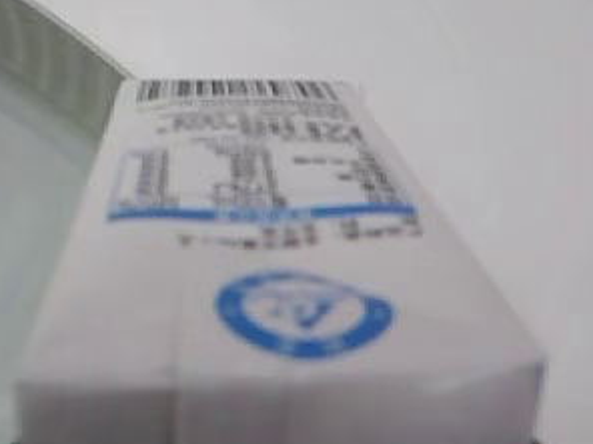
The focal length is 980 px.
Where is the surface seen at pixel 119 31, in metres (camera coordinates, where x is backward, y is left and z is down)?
(-0.284, 0.051, -0.055)

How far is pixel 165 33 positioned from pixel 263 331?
227mm

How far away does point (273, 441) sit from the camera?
6.7 cm

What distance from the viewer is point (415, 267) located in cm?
8.3

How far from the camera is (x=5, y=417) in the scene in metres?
0.277

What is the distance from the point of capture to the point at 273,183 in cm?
9.9

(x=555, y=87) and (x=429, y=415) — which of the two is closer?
(x=429, y=415)

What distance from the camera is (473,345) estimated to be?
71mm

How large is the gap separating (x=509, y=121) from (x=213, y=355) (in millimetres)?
248

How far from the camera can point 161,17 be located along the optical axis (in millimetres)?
286

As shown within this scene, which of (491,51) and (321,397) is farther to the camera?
(491,51)

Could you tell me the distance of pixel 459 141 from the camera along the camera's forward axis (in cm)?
30.0

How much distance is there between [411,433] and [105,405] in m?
0.021

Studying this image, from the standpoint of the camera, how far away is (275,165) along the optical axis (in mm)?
104

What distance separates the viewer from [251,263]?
8.1 cm

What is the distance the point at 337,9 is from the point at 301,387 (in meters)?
0.240

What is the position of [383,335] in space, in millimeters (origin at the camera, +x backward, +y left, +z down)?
(-71, -6, 8)

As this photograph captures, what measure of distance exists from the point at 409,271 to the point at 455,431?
0.016m

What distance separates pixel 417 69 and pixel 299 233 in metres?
0.219

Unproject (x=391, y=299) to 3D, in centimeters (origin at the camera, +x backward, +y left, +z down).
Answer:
(-7.7, -0.7, 0.6)
